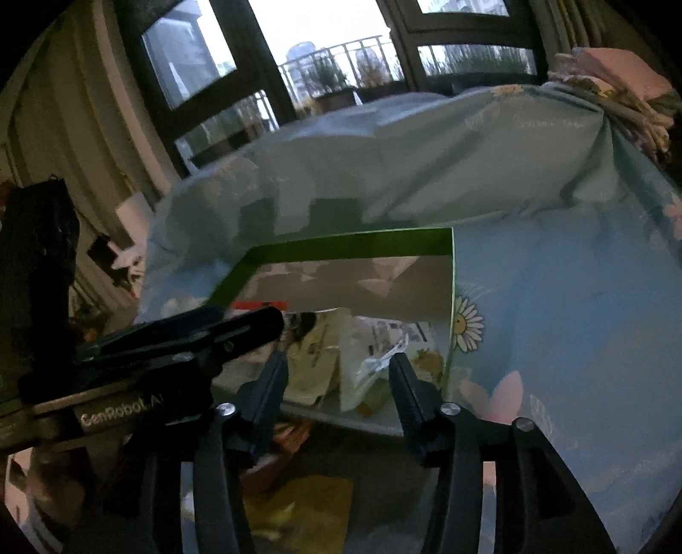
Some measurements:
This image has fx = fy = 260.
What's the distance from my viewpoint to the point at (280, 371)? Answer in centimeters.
10.2
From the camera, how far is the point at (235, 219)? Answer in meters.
0.511
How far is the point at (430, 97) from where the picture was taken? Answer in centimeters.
40.1
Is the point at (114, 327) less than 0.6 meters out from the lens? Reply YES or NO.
NO
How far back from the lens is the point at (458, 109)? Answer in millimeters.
327
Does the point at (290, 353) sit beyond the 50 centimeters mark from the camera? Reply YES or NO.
NO
